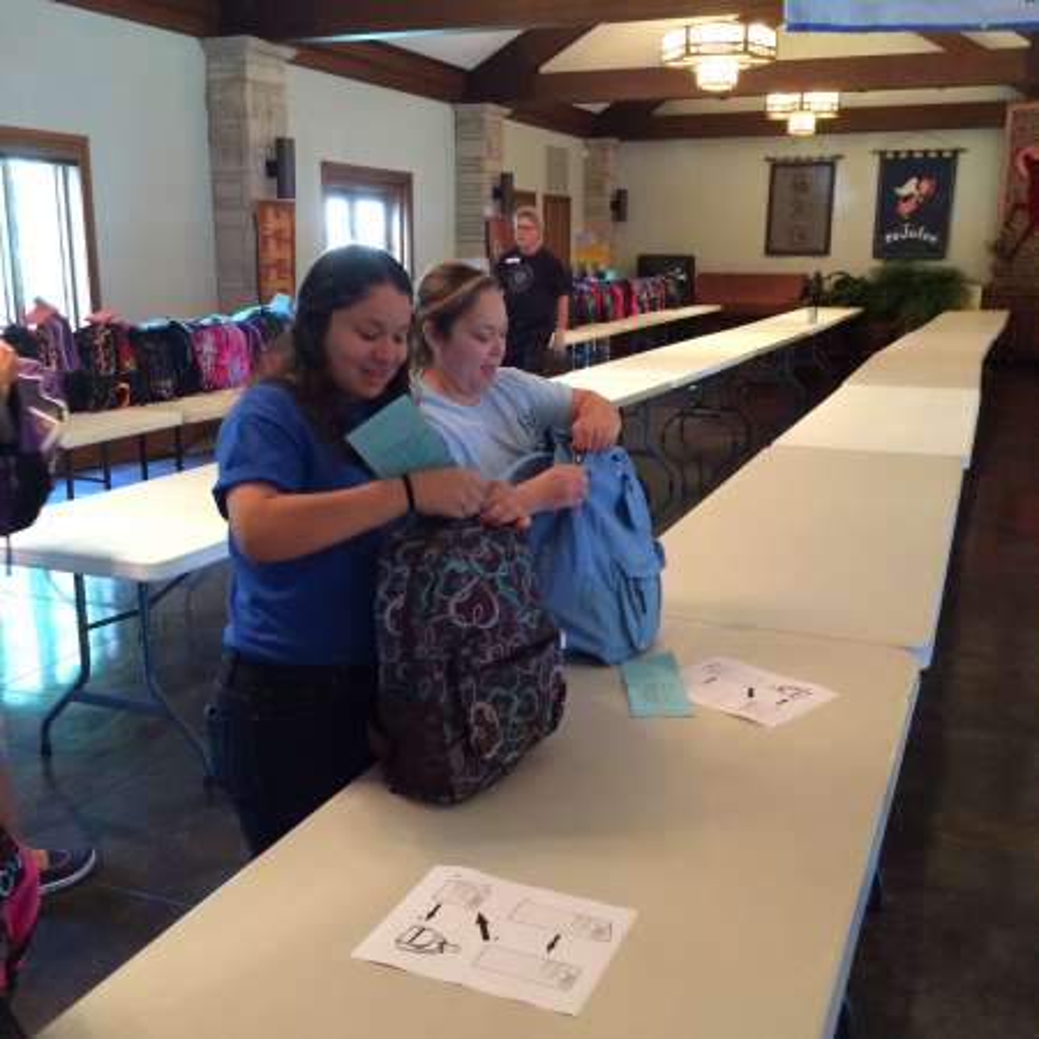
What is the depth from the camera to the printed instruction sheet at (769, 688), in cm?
156.6
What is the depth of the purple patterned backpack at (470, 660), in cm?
120.3
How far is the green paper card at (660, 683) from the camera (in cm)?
156.1
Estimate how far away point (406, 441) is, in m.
1.20
